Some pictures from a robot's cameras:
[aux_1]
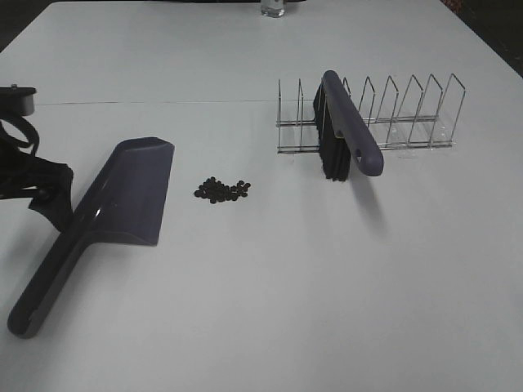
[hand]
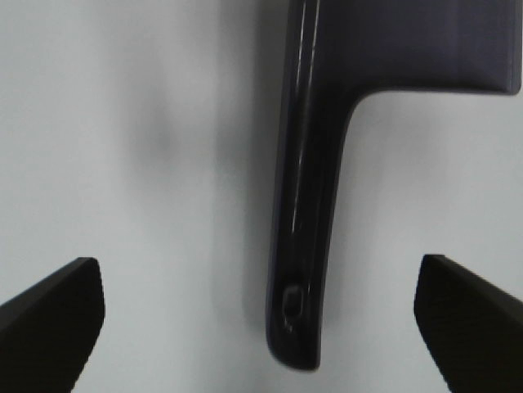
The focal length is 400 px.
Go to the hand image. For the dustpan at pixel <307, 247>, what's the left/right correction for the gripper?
Right: 2.7 centimetres
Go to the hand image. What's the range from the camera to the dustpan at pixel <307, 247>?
22.2 centimetres
